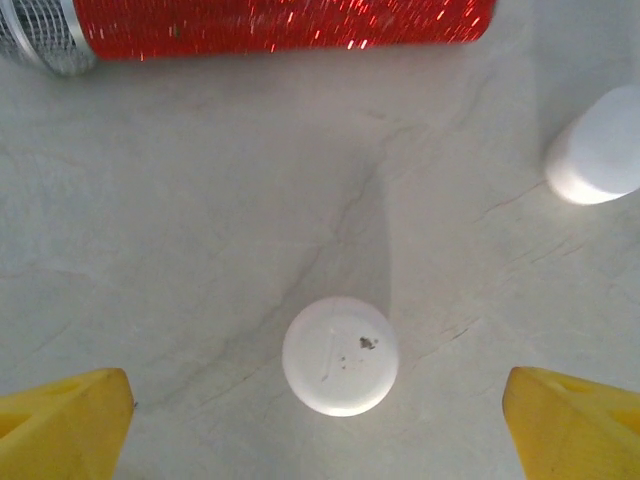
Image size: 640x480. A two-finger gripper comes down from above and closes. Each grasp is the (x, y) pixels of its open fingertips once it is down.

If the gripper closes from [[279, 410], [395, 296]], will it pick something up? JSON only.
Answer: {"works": true}

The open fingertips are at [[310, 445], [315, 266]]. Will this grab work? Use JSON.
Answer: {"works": true}

